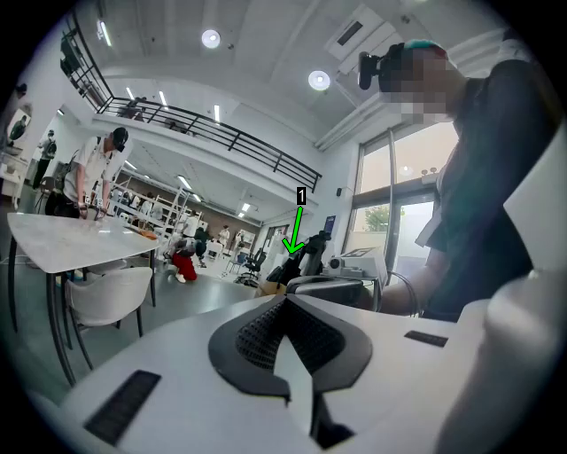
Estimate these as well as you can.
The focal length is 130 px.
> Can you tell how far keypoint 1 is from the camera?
342 cm
